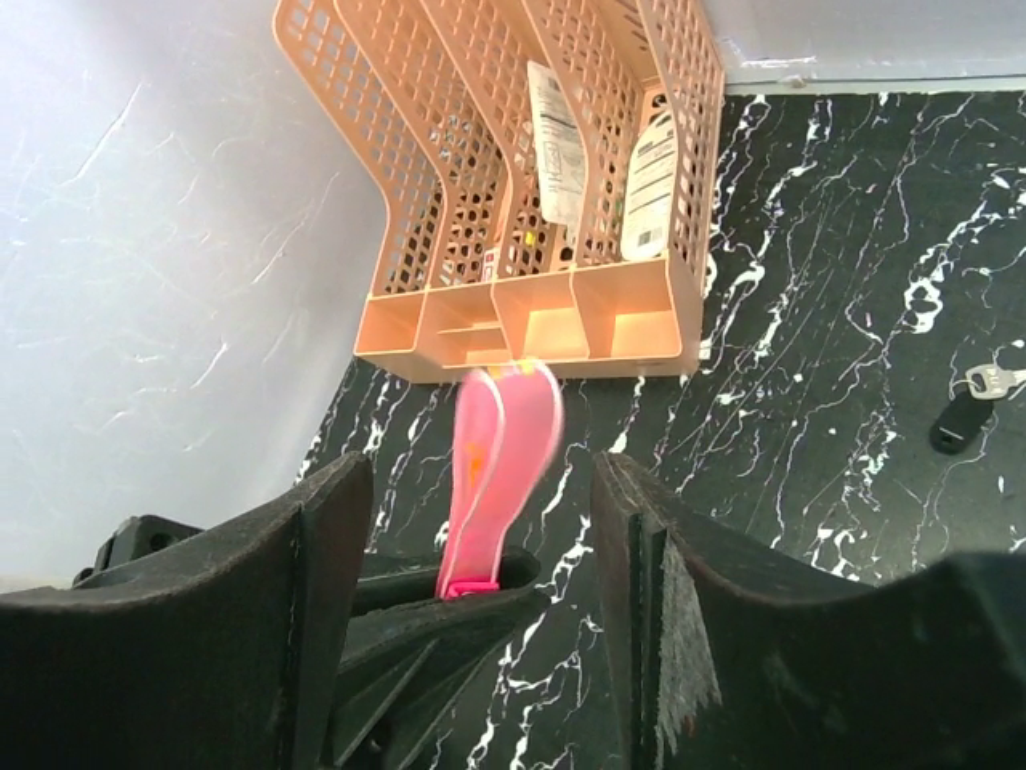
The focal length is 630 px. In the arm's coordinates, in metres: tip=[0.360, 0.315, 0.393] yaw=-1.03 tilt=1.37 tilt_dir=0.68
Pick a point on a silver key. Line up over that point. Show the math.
Silver key: at (988, 380)
Spot straight below the gripper: (800, 606)
Gap right in the picture: about 0.145 m
Gap up in the picture: about 0.130 m
Picture right, in the arm's axes = (cos(yaw), sin(yaw)) = (cos(-1.03), sin(-1.03)) = (0.515, -0.857)
Picture up, in the arm's axes = (-sin(yaw), cos(yaw)) = (0.857, 0.515)
Move = gap right * picture right + gap up * picture up = 0.145 * (0.515, -0.857) + 0.130 * (0.857, 0.515) = (0.186, -0.057) m
Goal = tip + move = (0.360, 0.315) + (0.186, -0.057) = (0.546, 0.258) m
Length of the move = sqrt(0.186^2 + (-0.057)^2) = 0.195 m
Lined up before the move (within 0.02 m)? 0.195 >= 0.02, so no
